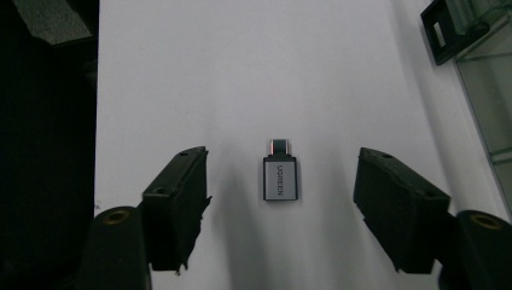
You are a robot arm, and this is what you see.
the small adapter near [279, 163] max extent: 1 inch
